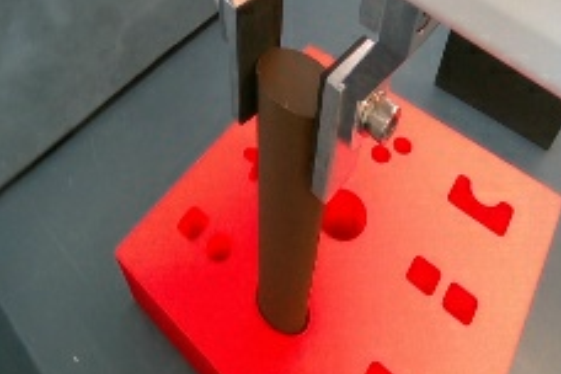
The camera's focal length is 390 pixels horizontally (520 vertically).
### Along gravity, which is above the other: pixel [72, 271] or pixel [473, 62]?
Of pixel [72, 271] and pixel [473, 62], pixel [473, 62] is higher.

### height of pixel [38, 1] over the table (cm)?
Pixel [38, 1] is 7.6 centimeters above the table.

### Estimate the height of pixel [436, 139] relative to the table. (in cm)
Measured up from the table, pixel [436, 139] is at 4.9 centimeters.

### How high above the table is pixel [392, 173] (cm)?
Relative to the table, the height of pixel [392, 173] is 4.9 centimeters.

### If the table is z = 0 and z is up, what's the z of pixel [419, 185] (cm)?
Measured up from the table, pixel [419, 185] is at 4.9 centimeters.

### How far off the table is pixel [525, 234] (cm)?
Measured up from the table, pixel [525, 234] is at 4.8 centimeters.

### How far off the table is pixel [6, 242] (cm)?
Measured up from the table, pixel [6, 242] is at 0.0 centimeters.

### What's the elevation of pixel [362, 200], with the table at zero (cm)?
Pixel [362, 200] is 5.0 centimeters above the table.

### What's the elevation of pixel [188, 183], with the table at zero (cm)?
Measured up from the table, pixel [188, 183] is at 5.0 centimeters.

